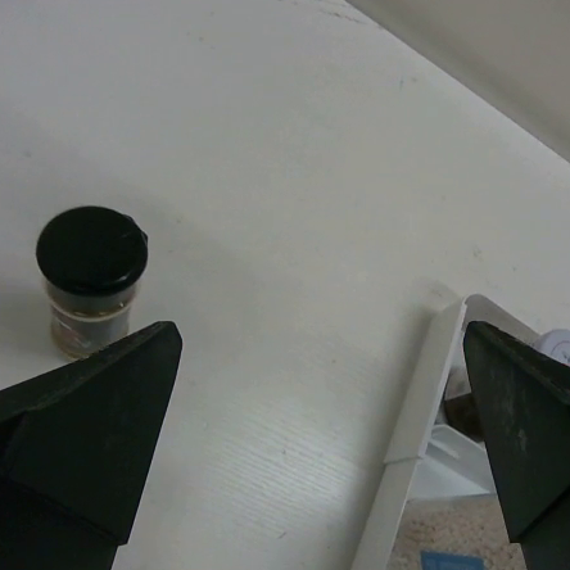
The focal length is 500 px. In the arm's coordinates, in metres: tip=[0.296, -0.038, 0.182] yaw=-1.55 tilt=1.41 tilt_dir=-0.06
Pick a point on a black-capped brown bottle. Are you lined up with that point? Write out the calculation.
Black-capped brown bottle: pixel (91, 271)
Spot straight below the gripper: (193, 439)
Offset right in the image ≈ -0.068 m
Offset up in the image ≈ 0.039 m
Image right, in the arm's axes = (cos(yaw), sin(yaw)) = (cos(-1.55), sin(-1.55)) = (0.021, -1.000)
Image up, in the arm's axes = (-sin(yaw), cos(yaw)) = (1.000, 0.021)
Move = offset right × image right + offset up × image up = -0.068 × (0.021, -1.000) + 0.039 × (1.000, 0.021) = (0.038, 0.069) m
New position = tip + move = (0.296, -0.038) + (0.038, 0.069) = (0.334, 0.031) m
Distance to move = √(0.038² + 0.069²) = 0.079 m
Lined up (within 0.02 m)? 0.079 ≥ 0.02, so no
